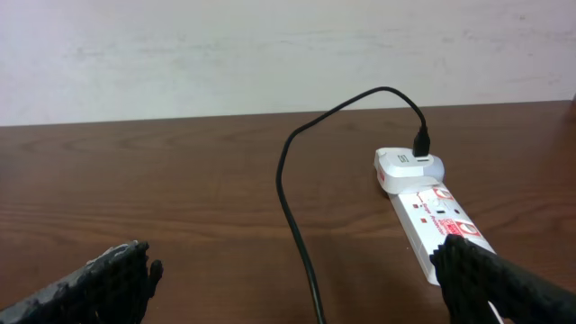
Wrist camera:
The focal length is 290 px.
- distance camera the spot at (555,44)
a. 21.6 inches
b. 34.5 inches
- a.
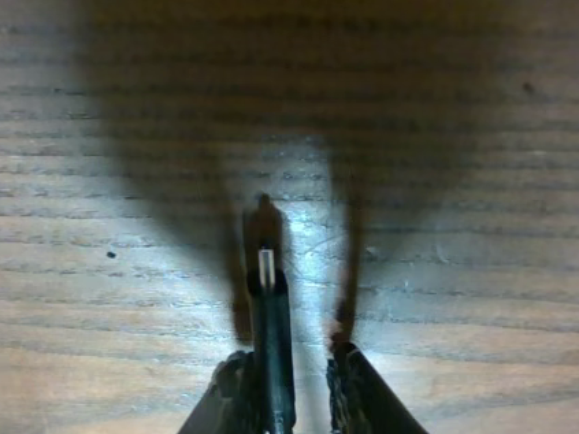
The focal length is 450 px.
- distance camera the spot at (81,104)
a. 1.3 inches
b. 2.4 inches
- b.
